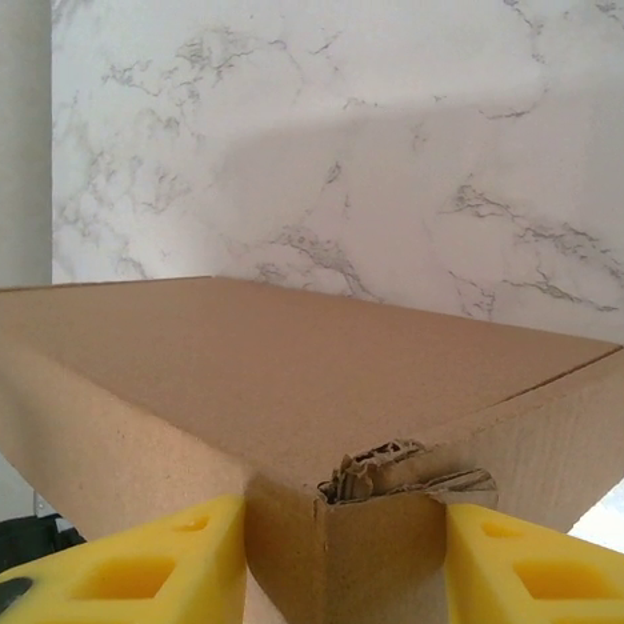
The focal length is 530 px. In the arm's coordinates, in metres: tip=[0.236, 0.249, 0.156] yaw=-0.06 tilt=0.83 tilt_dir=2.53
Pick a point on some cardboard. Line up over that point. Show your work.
Cardboard: pixel (142, 400)
Spot straight below the gripper: (348, 526)
Error right in the image ≈ -0.049 m
Error up in the image ≈ 0.018 m
Image right, in the arm's axes = (cos(yaw), sin(yaw)) = (cos(-0.06), sin(-0.06)) = (0.998, -0.060)
Image up, in the arm's axes = (-sin(yaw), cos(yaw)) = (0.060, 0.998)
Move = error right × image right + error up × image up = -0.049 × (0.998, -0.060) + 0.018 × (0.060, 0.998) = (-0.048, 0.021) m
Target = tip + move = (0.236, 0.249) + (-0.048, 0.021) = (0.188, 0.270) m
Length of the move = √((-0.048)² + 0.021²) = 0.052 m
Already lined up (within 0.02 m)? 0.052 ≥ 0.02, so no
